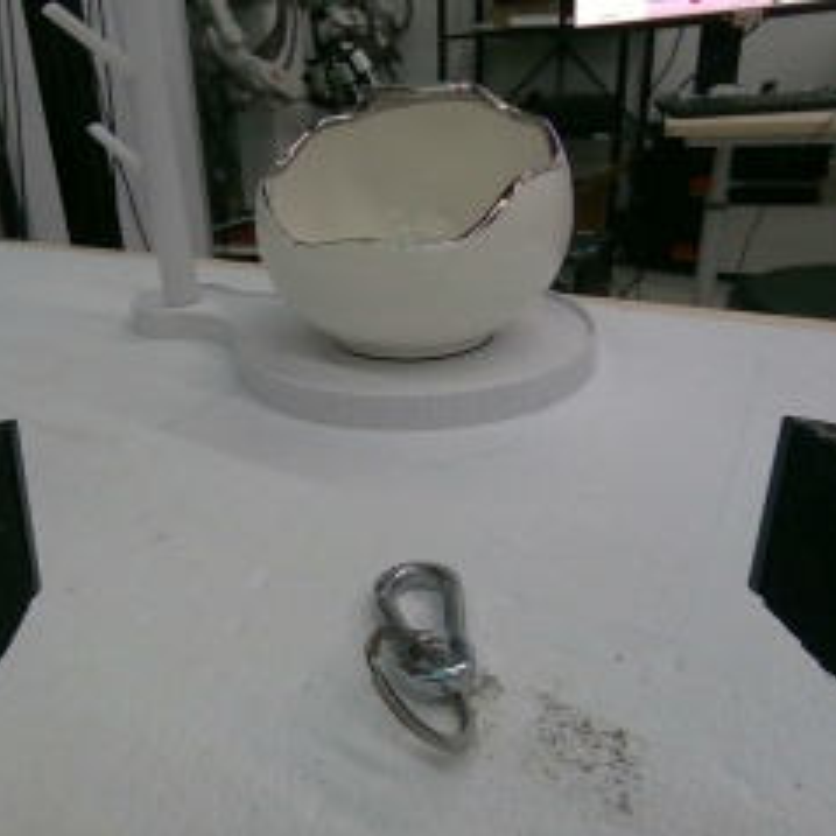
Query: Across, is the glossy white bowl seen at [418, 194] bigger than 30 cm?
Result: No.
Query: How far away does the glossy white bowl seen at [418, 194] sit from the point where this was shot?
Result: Estimated at 364 mm.
